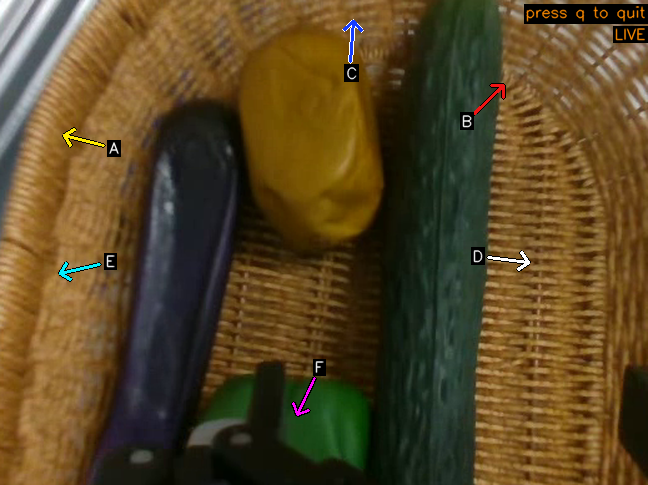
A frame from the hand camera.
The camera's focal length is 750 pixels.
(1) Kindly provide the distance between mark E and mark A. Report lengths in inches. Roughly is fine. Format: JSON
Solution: {"value_in": 2}
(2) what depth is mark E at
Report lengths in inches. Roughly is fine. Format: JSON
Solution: {"value_in": 11}
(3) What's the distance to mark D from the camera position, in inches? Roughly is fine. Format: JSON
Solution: {"value_in": 12}
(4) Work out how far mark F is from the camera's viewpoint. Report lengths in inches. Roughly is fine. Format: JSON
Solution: {"value_in": 10}
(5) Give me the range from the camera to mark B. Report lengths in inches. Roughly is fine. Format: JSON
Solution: {"value_in": 13}
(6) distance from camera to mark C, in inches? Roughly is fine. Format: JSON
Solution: {"value_in": 13}
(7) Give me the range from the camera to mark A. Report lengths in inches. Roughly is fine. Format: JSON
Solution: {"value_in": 11}
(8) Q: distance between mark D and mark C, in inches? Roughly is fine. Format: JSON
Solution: {"value_in": 5}
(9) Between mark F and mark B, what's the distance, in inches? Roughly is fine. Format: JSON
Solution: {"value_in": 7}
